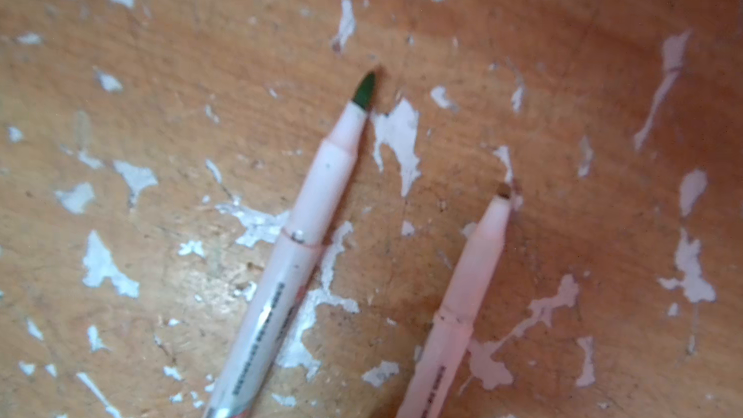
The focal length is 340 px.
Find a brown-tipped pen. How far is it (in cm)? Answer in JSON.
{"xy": [455, 301], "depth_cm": 8.0}
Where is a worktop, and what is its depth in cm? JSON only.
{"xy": [710, 123], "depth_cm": 7.6}
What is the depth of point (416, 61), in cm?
7.2
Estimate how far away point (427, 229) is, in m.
0.082
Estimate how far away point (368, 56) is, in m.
0.072
